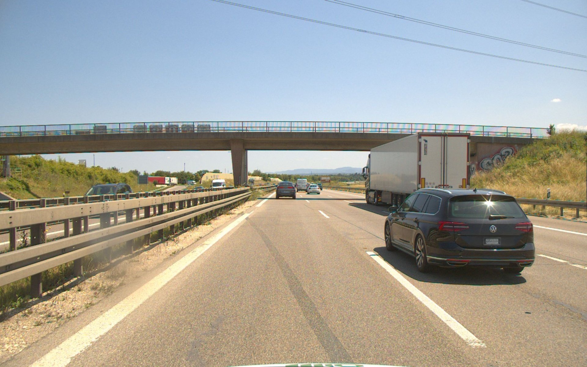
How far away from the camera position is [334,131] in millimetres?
53461

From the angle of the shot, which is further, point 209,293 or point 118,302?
point 209,293

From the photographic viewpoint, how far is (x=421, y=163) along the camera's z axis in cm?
2375

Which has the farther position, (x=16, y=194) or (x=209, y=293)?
(x=16, y=194)

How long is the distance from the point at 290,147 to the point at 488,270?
143 ft

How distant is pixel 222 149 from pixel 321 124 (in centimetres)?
1022

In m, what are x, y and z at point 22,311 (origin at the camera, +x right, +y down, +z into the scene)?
(-3.37, 1.52, 6.02)

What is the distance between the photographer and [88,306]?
6407 mm

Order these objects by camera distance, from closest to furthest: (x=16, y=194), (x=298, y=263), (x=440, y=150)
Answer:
(x=298, y=263) < (x=440, y=150) < (x=16, y=194)

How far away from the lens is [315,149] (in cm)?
4980

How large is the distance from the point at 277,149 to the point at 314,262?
1586 inches

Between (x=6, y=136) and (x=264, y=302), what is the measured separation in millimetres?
50135

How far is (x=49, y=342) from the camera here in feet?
16.0

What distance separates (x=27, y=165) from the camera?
68.2 m

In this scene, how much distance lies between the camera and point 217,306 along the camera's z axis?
632 centimetres

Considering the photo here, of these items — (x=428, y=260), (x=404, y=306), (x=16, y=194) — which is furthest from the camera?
(x=16, y=194)

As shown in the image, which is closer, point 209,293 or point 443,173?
point 209,293

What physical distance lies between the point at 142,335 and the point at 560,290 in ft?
19.2

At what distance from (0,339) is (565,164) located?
140ft

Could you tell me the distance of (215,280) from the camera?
7.97 m

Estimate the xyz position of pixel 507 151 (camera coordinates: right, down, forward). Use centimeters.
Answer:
(2101, -278, 4950)

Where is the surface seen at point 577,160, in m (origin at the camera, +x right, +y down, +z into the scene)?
(22.80, -1.54, 40.35)

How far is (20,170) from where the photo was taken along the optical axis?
66.6m
